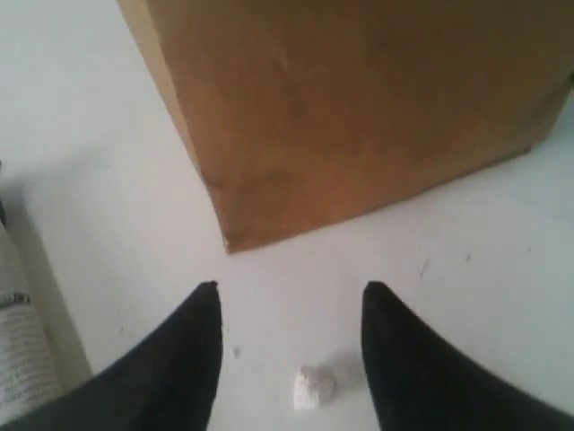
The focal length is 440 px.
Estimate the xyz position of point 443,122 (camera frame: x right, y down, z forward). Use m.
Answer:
(0.076, -0.035, 0.214)

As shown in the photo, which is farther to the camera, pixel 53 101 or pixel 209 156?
pixel 53 101

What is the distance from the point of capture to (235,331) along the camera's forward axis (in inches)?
9.80

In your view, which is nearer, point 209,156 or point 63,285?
point 209,156

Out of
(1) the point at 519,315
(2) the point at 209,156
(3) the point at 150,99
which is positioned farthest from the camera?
(3) the point at 150,99

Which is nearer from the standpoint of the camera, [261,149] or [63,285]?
[261,149]

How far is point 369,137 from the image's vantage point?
8.00 inches

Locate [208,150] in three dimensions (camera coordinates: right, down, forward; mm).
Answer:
(-30, -18, 174)

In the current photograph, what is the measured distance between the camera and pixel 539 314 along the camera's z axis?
0.242 m

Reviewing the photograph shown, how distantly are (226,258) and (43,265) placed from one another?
4.57 inches

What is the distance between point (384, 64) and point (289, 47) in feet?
0.135

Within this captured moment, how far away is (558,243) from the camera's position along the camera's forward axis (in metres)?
0.264

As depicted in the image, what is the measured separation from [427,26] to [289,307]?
165 millimetres

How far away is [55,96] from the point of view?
1.179 feet

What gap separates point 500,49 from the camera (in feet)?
0.591

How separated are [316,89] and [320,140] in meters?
0.034

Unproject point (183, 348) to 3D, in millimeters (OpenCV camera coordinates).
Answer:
(-19, 29, 83)

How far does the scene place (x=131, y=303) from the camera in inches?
10.36

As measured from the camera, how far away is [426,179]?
266 millimetres

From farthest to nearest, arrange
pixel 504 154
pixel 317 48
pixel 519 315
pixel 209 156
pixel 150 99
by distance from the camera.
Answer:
1. pixel 150 99
2. pixel 504 154
3. pixel 519 315
4. pixel 209 156
5. pixel 317 48

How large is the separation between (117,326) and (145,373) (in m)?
0.202

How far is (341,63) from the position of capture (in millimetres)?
156

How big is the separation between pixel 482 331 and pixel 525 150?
4.87 inches
